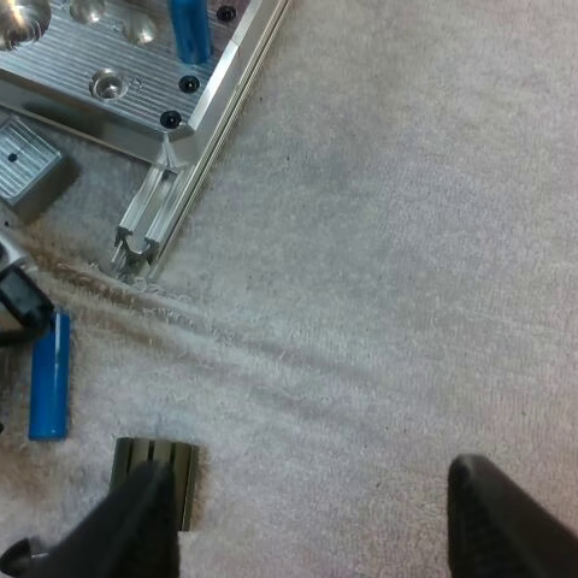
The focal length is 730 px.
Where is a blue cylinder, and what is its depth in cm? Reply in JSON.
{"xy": [199, 36], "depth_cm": 35.7}
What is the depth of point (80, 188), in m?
0.419
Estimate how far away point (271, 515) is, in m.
0.365
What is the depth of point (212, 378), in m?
0.386
